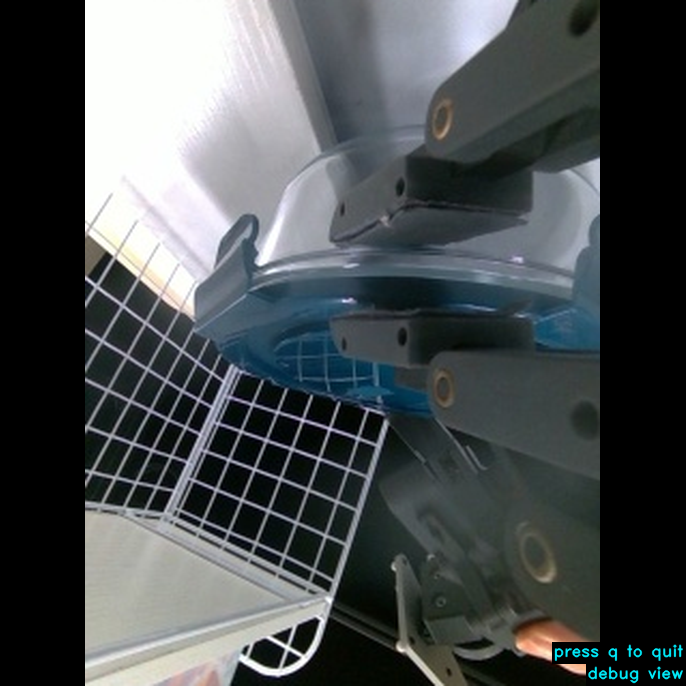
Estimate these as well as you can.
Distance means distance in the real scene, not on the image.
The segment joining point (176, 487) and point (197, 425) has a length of 2.1 inches.
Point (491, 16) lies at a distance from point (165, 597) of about 9.5 inches.
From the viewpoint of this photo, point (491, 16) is 4.5 inches away.
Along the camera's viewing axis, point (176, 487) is 15.9 inches out.
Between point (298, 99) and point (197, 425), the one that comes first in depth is point (298, 99).
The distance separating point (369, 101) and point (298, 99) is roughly 0.9 inches.
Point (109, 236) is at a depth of 12.7 inches.
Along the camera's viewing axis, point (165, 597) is 8.0 inches out.
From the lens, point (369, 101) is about 6.0 inches away.
